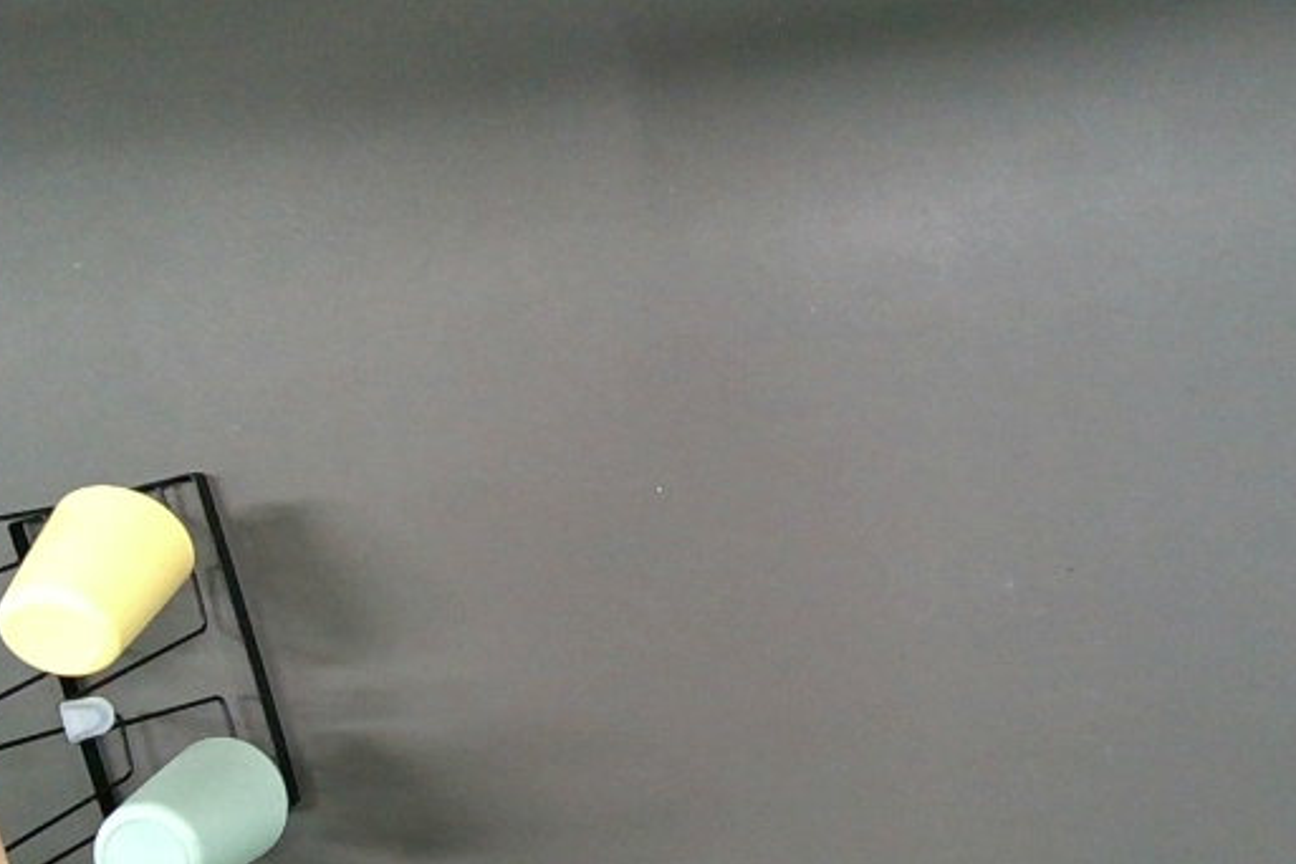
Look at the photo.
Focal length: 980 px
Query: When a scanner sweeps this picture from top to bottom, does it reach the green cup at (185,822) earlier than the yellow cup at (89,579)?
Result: No
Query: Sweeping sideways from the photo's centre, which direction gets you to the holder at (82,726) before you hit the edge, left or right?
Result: Left
